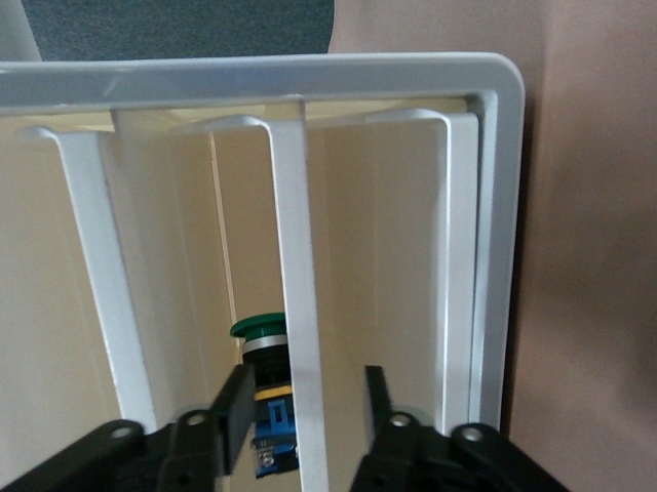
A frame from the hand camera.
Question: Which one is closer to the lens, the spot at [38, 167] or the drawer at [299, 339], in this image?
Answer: drawer at [299, 339]

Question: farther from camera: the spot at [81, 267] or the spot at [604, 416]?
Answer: spot at [81, 267]

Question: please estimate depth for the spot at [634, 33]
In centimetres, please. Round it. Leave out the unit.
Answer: 11

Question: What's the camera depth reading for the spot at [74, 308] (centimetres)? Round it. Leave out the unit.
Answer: 24

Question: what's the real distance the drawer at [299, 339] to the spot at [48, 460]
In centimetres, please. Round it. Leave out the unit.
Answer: 8

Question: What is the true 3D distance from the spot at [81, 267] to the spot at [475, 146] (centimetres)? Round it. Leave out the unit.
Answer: 23

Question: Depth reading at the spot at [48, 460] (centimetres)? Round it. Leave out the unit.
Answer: 10

